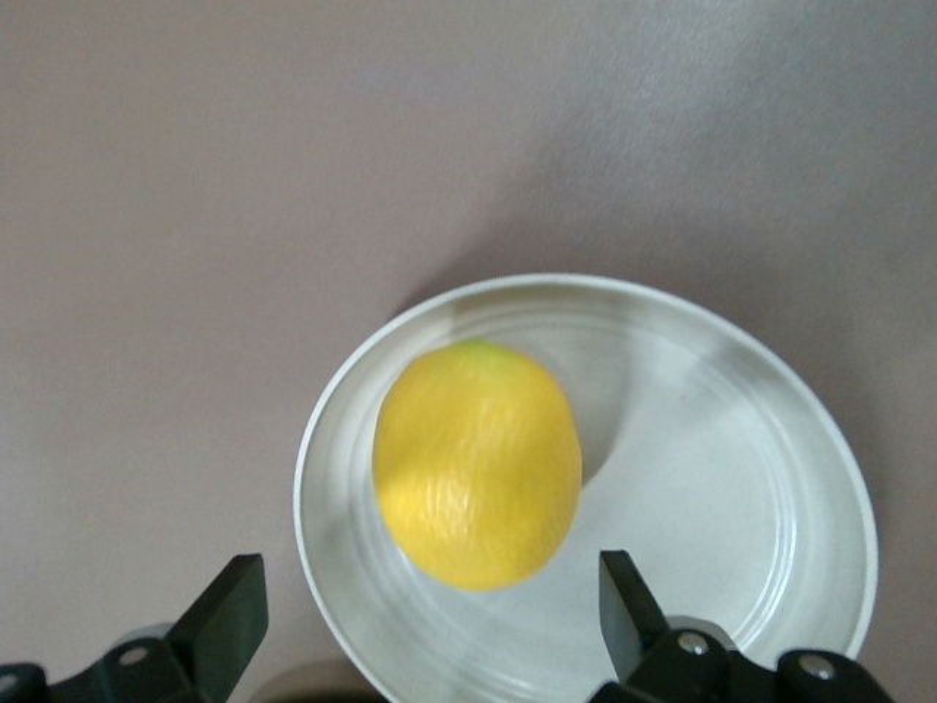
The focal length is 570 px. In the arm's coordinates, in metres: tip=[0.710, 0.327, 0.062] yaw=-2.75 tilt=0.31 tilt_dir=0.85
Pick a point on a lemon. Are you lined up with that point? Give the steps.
Lemon: at (476, 462)
Spot straight below the gripper: (443, 543)
Error right in the picture: about 0.010 m
Error up in the picture: about 0.026 m
Picture right, in the arm's axes = (cos(yaw), sin(yaw)) = (cos(-2.75), sin(-2.75)) = (-0.924, -0.382)
Picture up, in the arm's axes = (-sin(yaw), cos(yaw)) = (0.382, -0.924)
Move = error right * picture right + error up * picture up = 0.010 * (-0.924, -0.382) + 0.026 * (0.382, -0.924) = (0.001, -0.028) m
Goal = tip + move = (0.710, 0.327) + (0.001, -0.028) = (0.711, 0.299) m
Distance to move = sqrt(0.001^2 + (-0.028)^2) = 0.028 m
Lined up (within 0.02 m)? 0.028 >= 0.02, so no
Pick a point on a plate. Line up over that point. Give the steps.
Plate: at (718, 485)
Spot straight below the gripper: (443, 543)
Error right in the picture: about 0.083 m
Error up in the picture: about 0.006 m
Picture right, in the arm's axes = (cos(yaw), sin(yaw)) = (cos(-2.75), sin(-2.75)) = (-0.924, -0.382)
Picture up, in the arm's axes = (-sin(yaw), cos(yaw)) = (0.382, -0.924)
Move = error right * picture right + error up * picture up = 0.083 * (-0.924, -0.382) + 0.006 * (0.382, -0.924) = (-0.074, -0.037) m
Goal = tip + move = (0.710, 0.327) + (-0.074, -0.037) = (0.636, 0.290) m
Distance to move = sqrt((-0.074)^2 + (-0.037)^2) = 0.083 m
Lined up to begin with (within 0.02 m)? 0.083 >= 0.02, so no
